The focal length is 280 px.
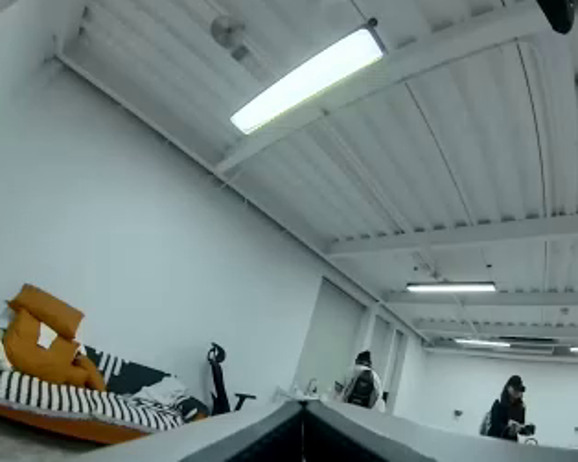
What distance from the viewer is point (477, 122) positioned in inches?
66.39

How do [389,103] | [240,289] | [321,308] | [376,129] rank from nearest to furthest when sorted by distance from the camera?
[389,103] < [376,129] < [240,289] < [321,308]

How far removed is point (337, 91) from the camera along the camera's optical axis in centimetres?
173.6

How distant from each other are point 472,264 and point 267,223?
2.685 meters

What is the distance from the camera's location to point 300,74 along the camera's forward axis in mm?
1499

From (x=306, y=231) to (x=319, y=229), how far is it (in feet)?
0.645

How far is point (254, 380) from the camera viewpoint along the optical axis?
2952mm

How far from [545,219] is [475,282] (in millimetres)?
1211

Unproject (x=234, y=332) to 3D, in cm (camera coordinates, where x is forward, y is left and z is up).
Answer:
(291.6, 60.8, -111.2)

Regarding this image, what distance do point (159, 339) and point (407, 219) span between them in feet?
9.251

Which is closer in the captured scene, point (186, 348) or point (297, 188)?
point (186, 348)

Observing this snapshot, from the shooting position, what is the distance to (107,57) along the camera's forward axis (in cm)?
213.9

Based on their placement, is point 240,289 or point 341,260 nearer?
point 240,289

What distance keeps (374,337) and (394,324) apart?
2.275 ft

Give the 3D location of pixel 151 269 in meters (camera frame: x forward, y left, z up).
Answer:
(2.444, 1.283, -0.340)

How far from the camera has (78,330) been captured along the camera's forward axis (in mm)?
1867

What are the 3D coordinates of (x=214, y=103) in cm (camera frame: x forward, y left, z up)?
(237.3, 65.8, 113.7)

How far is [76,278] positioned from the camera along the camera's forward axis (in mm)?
1976

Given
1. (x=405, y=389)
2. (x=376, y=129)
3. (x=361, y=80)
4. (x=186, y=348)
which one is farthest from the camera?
(x=405, y=389)

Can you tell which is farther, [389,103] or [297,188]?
[297,188]

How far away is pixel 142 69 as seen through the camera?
7.190 feet

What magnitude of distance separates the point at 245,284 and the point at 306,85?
222.6 centimetres

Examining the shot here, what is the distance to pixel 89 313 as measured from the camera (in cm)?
199.0
